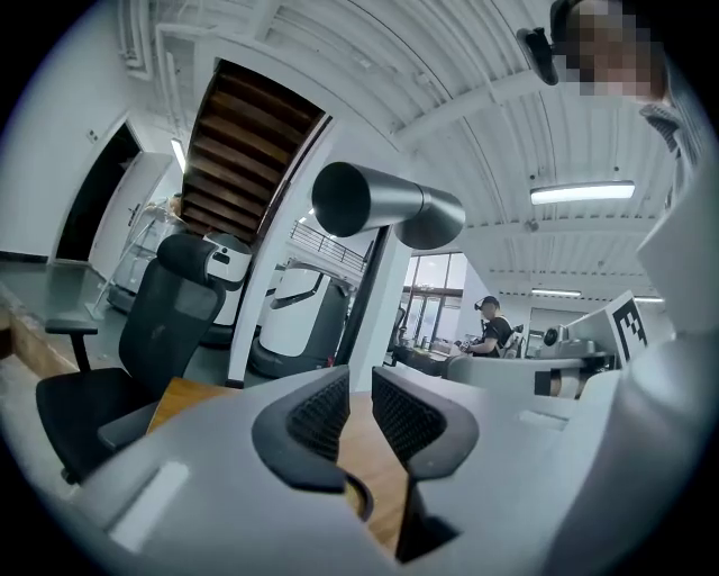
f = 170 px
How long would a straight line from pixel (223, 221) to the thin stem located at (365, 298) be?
10.0 feet
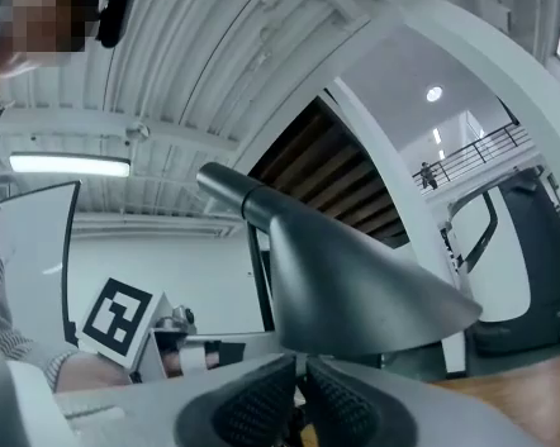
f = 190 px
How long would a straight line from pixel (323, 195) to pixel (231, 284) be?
7.0 feet
